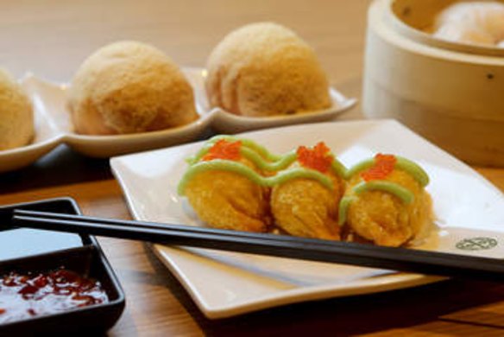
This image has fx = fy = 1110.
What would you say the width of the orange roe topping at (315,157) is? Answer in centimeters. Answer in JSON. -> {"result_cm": 1.7}
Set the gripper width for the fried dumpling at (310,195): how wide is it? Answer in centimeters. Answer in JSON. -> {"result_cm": 3.1}
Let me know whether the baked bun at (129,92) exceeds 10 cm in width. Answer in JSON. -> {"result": false}
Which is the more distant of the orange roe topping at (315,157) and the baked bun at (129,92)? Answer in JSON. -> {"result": "baked bun"}
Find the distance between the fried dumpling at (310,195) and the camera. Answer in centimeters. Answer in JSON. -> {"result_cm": 51.2}
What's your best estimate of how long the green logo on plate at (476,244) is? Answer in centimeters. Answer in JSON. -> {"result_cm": 1.9}
